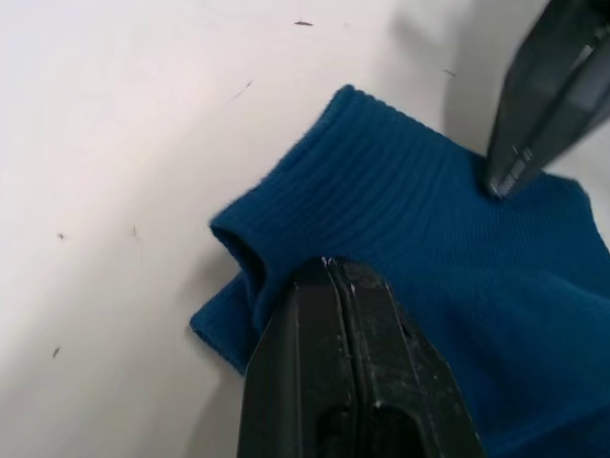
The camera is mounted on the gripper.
Which of point (169,141) and point (439,263) is the camera farther from?
1. point (169,141)
2. point (439,263)
Answer: 1
How far is point (178,320) from me, looking through this camera?
1. 72 millimetres
2. 259 millimetres
3. 110 millimetres
4. 169 millimetres
Answer: 3
In this photo, does point (501,135) lie less than 70 millimetres from the point the shot was taken from?
1. No
2. Yes
Answer: 1
the depth at point (159,197)?
1. 266 millimetres
2. 130 millimetres
Answer: 2
In this picture, how far from the camera is point (585,12)?
1. 74 millimetres
2. 121 millimetres
Answer: 2
Depth estimate for point (484,266), please.
1. 71 millimetres
2. 112 millimetres
Answer: 2
